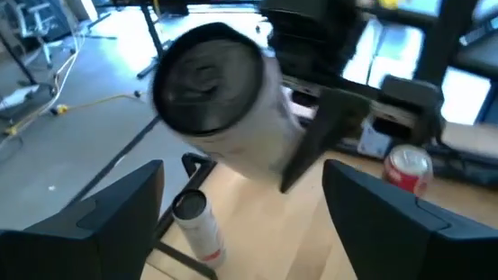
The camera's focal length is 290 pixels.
> Is the red Coca-Cola can at (x=407, y=172) to your left, gripper-wise?
No
> How far does the hand need to go straight ahead to be even with the red Coca-Cola can at (x=407, y=172) in mm? A rough figure will do. Digits only.
284
